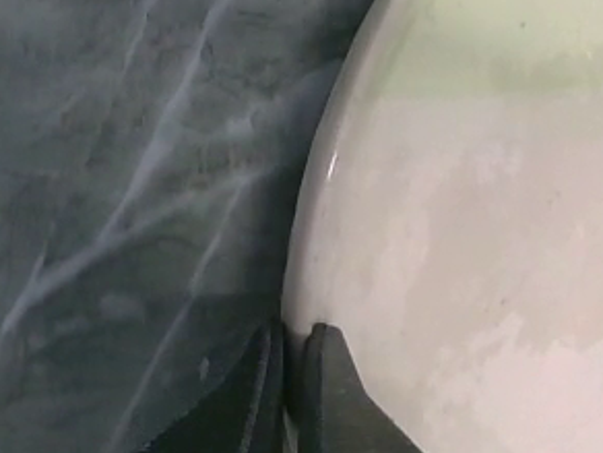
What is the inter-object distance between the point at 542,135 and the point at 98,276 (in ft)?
0.343

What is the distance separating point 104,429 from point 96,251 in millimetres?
36

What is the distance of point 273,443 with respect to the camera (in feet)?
0.296

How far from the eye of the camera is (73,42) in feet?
0.448

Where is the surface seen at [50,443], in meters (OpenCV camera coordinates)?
(-0.047, 0.041, 0.153)

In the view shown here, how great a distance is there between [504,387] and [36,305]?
0.116 meters

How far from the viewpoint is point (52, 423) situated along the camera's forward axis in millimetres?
152

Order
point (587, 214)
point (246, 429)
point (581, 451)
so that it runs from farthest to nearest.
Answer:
point (581, 451) → point (587, 214) → point (246, 429)

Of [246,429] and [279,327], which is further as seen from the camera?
[279,327]

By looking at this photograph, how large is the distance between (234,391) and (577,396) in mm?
143

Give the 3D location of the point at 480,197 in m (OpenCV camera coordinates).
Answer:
(0.040, -0.006, 0.181)

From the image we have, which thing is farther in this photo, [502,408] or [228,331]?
[502,408]

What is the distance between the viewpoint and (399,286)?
0.174 meters

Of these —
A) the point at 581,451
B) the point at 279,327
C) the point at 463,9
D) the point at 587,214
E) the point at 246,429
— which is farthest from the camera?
the point at 581,451

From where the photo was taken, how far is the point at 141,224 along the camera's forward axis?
0.495 ft

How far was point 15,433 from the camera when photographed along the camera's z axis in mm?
149

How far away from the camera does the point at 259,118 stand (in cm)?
15.8

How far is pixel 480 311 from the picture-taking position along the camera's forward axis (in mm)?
189

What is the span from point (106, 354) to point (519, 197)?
0.099 meters

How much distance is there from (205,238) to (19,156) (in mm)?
38

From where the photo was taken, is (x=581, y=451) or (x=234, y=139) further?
(x=581, y=451)

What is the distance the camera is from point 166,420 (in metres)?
0.164

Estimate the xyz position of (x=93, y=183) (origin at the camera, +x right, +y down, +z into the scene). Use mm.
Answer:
(-36, -8, 144)
